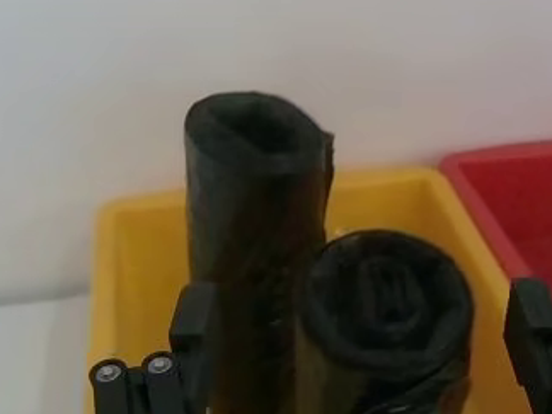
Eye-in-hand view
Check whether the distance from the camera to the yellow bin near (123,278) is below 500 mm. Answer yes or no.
yes
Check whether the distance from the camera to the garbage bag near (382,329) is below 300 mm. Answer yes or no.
yes
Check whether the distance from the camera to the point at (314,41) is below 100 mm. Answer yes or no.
no
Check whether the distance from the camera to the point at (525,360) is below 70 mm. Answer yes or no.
no
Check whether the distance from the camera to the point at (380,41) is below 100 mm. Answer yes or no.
no
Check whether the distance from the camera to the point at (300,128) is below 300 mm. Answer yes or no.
yes
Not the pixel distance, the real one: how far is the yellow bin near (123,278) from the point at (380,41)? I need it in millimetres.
179 mm
